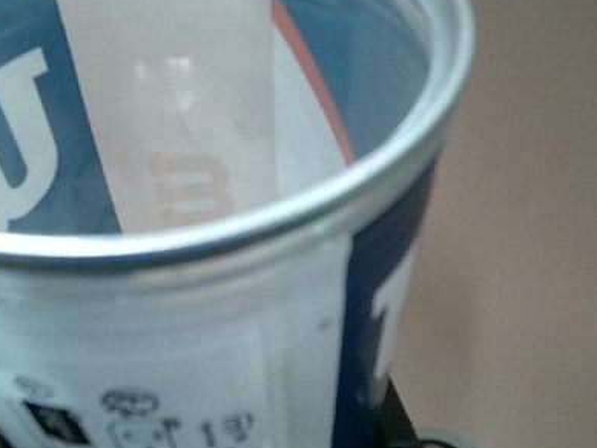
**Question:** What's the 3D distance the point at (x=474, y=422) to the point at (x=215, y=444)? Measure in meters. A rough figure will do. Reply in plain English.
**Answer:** Straight-line distance, the point at (x=474, y=422) to the point at (x=215, y=444): 0.25 meters.

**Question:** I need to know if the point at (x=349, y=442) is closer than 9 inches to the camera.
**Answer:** Yes

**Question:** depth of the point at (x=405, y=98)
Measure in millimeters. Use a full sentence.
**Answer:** In camera coordinates, the point at (x=405, y=98) has a depth of 115 millimeters.

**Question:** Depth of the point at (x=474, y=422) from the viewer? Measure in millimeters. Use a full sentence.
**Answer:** Along the camera's viewing axis, the point at (x=474, y=422) is 303 millimeters out.

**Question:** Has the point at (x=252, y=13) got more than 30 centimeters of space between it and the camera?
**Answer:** No

